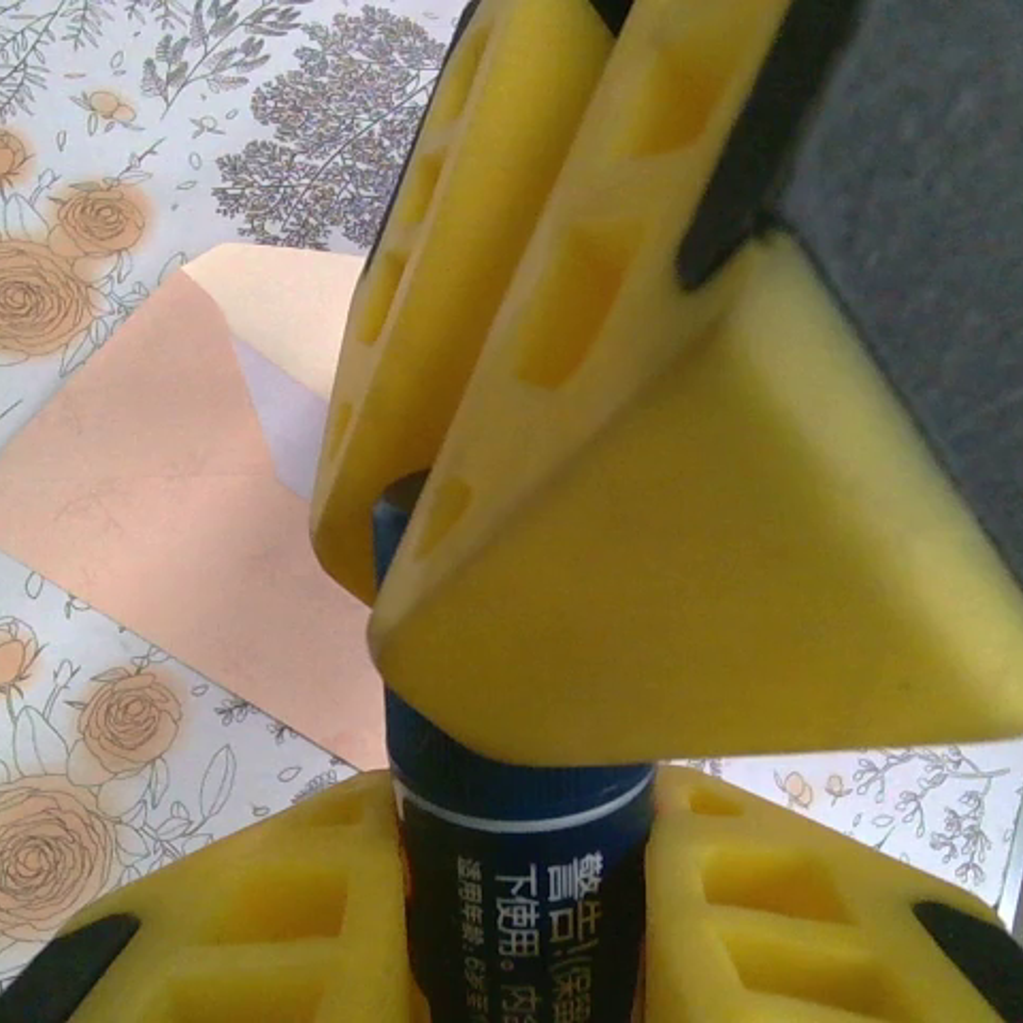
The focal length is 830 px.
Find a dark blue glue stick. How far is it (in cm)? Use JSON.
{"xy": [523, 857], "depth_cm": 6.7}
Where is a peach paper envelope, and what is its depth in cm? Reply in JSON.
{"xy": [143, 495], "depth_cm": 26.1}
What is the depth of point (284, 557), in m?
0.270
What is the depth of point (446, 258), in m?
0.076
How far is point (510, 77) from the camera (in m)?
0.074
